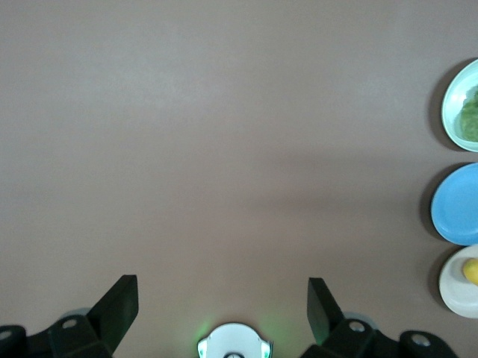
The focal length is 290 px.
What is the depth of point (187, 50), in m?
0.587
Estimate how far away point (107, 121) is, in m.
0.620
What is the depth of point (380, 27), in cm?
58.0
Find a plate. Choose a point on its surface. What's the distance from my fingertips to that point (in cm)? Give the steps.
Where the fingertips would meet: at (223, 291), depth ≈ 16.4 cm
Plate: at (455, 198), depth ≈ 65.4 cm
Forward = object depth - fingertip depth = 65.4 - 16.4 = 49.0 cm
Right of the fingertips ≈ 50.0 cm
Down from the fingertips ≈ -2.6 cm
Total distance = √(forward² + right² + down²) = √(49.0² + 50.0² + (-2.6)²) = 70.1 cm
